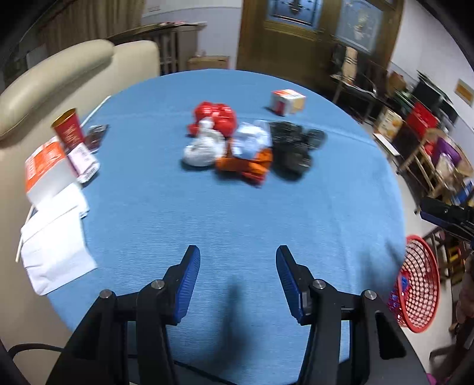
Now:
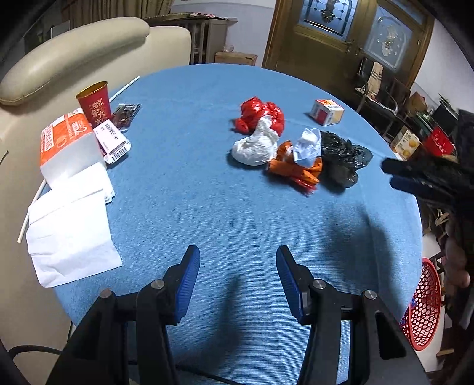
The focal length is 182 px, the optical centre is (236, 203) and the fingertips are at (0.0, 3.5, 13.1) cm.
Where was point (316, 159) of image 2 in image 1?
[262, 150]
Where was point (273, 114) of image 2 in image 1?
[223, 114]
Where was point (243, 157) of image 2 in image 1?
[192, 160]
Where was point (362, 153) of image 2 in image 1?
[316, 136]
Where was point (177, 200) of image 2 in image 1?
[139, 206]
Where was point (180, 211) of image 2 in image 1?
[140, 216]
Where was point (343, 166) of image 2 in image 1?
[294, 152]
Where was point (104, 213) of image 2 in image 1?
[78, 226]
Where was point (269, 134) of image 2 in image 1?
[211, 134]
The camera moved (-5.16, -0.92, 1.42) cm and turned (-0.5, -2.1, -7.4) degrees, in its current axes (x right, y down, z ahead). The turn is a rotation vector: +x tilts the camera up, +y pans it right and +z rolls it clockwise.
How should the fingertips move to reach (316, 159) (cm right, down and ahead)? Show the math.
In image 1: (262, 150)
Lens distortion: too large to triangulate
Estimated depth ≈ 22.0 cm
Right of the camera ≈ 10.6 cm
Down from the camera ≈ -5.8 cm
Offset = (right, down, depth) - fingertips = (10.6, -5.8, 22.0) - (0.0, 3.5, 13.1) = (10.6, -9.3, 8.9) cm
Is that point where the fingertips would close? no
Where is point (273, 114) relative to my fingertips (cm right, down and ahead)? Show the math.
In image 1: (223, 114)
Lens distortion: too large to triangulate
Estimated depth ≈ 26.1 cm
Right of the camera ≈ 5.8 cm
Down from the camera ≈ -14.2 cm
Offset = (right, down, depth) - fingertips = (5.8, -14.2, 26.1) - (0.0, 3.5, 13.1) = (5.8, -17.7, 13.0) cm
Is that point where the fingertips would close? no
